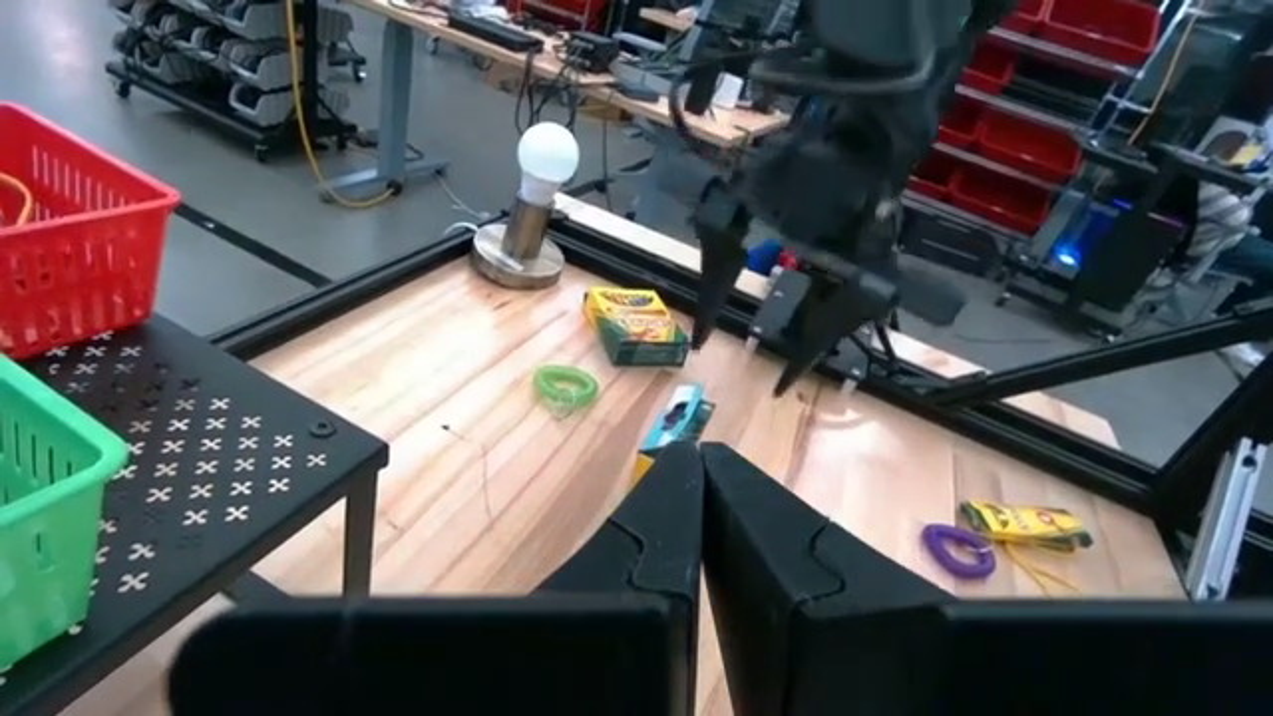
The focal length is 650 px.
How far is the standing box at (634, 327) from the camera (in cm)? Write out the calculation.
True size ≈ 8.3 cm
Edge pixels: (591, 327), (679, 327)
Size in pixels = 679 - 591 = 88 px
Distance from the camera = focal length · true size / size in pixels = 650 · 8.3 / 88 = 61.3 cm
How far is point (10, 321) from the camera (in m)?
0.221
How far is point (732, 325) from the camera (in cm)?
68.9
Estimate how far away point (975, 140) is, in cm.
364.8
